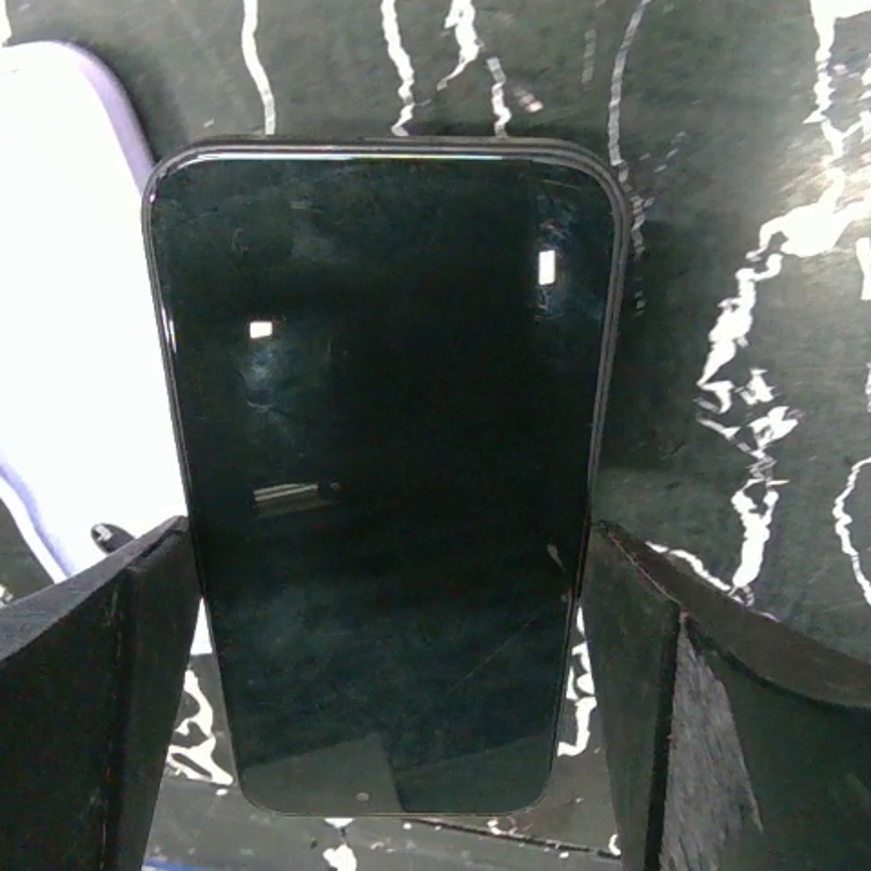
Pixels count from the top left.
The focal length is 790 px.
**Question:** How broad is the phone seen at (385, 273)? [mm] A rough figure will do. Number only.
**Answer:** 69

